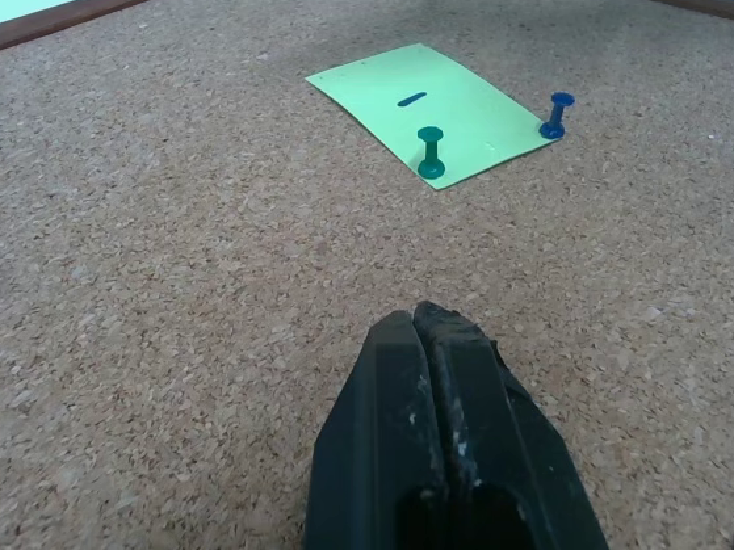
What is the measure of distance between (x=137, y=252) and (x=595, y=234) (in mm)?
114

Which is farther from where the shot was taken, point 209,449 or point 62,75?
point 62,75

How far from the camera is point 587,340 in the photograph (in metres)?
0.109

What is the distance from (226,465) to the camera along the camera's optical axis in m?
0.090

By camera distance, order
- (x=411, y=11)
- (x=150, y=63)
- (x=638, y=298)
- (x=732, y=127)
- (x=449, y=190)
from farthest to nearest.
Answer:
(x=411, y=11), (x=150, y=63), (x=732, y=127), (x=449, y=190), (x=638, y=298)

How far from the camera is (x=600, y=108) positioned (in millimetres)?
175

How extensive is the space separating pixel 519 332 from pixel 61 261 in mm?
107

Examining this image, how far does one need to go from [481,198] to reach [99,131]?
11.7 centimetres

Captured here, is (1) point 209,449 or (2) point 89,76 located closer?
(1) point 209,449

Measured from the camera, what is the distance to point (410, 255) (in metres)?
0.126

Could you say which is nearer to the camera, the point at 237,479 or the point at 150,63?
the point at 237,479

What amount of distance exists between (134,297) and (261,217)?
1.44 inches

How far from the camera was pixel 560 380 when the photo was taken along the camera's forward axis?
0.337 feet

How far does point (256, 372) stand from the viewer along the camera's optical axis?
0.338 feet

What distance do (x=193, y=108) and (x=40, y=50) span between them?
0.255 ft

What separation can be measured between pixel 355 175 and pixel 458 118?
0.148ft

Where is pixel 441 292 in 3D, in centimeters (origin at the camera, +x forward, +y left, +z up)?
(11.8, -1.7, -0.4)

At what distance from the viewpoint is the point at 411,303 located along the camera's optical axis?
115 millimetres

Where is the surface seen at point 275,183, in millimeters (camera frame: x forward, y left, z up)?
(144, 25, 25)

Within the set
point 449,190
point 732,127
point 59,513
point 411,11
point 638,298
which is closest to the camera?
point 59,513

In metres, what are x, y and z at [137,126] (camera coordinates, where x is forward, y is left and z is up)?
(0.162, 0.071, 0.046)

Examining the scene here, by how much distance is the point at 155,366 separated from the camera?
0.103m

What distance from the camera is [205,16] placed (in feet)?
0.723
